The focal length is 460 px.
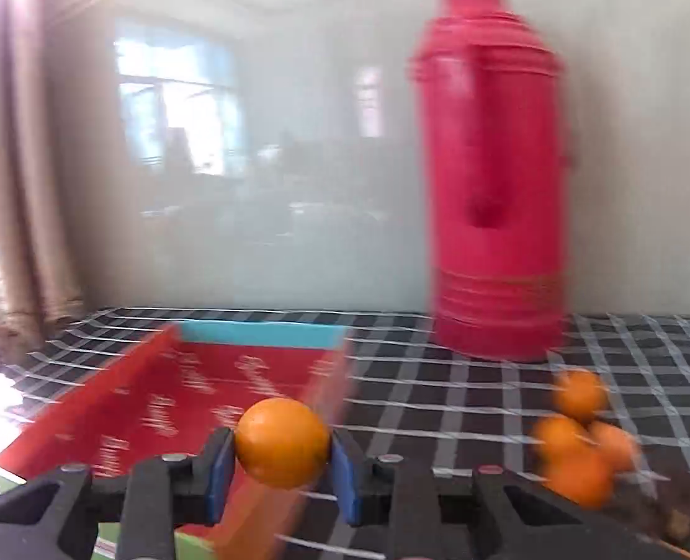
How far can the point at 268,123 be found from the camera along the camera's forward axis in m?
0.572

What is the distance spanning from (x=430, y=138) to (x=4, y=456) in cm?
41.8

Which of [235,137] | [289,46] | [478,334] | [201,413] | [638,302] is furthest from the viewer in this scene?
[235,137]

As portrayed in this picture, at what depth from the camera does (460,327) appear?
0.432 meters

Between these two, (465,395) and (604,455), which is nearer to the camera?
(604,455)

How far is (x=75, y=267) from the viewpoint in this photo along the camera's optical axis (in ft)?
2.362

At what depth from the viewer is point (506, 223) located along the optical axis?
0.386 m

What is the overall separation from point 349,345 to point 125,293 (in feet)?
1.637

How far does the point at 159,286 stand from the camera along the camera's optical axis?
67.8 centimetres

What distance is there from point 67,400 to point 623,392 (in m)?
0.434

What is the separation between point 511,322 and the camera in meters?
0.406

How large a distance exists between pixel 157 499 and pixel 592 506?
0.226 meters

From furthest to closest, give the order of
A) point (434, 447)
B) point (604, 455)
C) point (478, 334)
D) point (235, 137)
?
point (235, 137), point (478, 334), point (434, 447), point (604, 455)

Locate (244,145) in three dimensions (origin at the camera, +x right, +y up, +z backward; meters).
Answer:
(-0.129, 0.181, -0.588)

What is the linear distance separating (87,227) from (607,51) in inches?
31.92

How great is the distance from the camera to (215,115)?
0.588m

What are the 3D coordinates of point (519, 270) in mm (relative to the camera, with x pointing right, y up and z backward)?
(157, 12, -395)

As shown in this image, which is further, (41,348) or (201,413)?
(41,348)

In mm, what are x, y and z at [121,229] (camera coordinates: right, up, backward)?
(-353, 87, -675)

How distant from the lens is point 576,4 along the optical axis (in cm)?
42.8

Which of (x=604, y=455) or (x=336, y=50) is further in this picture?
(x=336, y=50)

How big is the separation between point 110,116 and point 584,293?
719mm

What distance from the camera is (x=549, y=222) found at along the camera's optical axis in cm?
39.1
